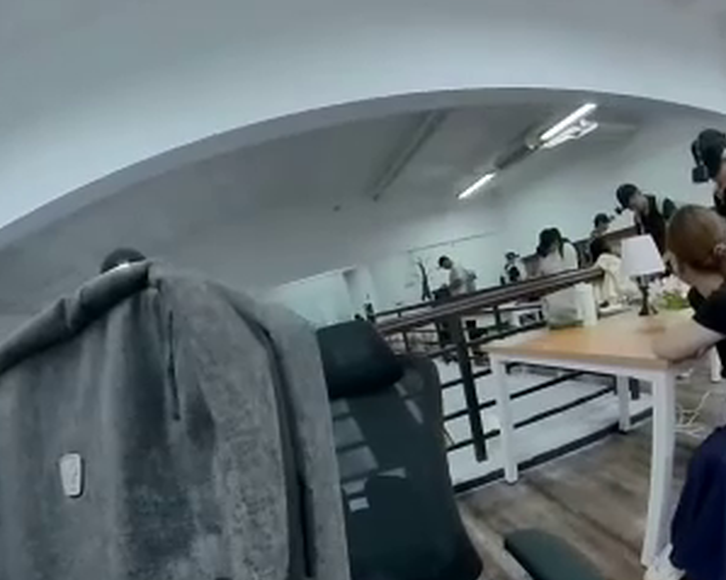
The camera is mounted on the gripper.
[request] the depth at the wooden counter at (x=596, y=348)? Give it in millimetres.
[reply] ~1348 millimetres
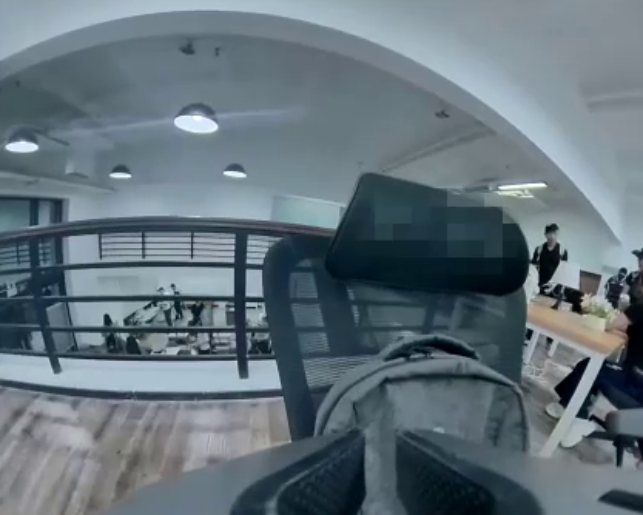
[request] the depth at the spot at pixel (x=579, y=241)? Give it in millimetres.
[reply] ~3321 millimetres
